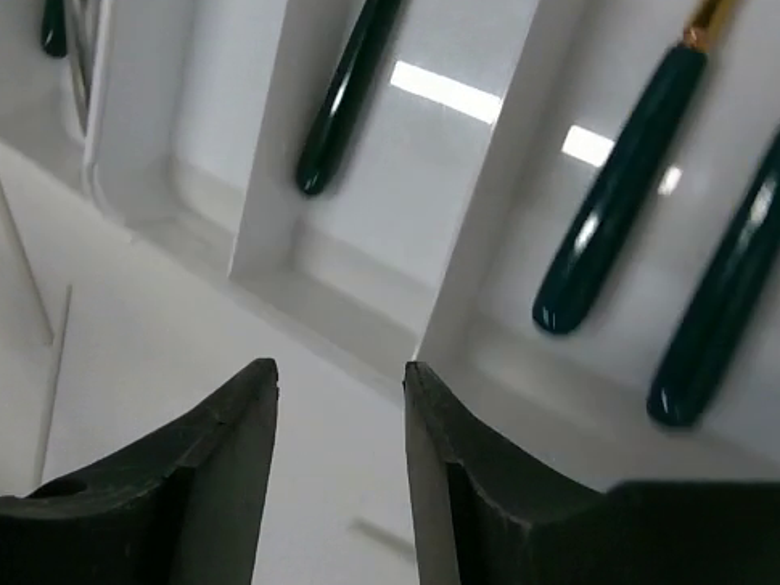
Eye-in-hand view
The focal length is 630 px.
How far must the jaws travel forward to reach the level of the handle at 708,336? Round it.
1 cm.
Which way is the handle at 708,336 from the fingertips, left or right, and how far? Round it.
9 cm to the right.
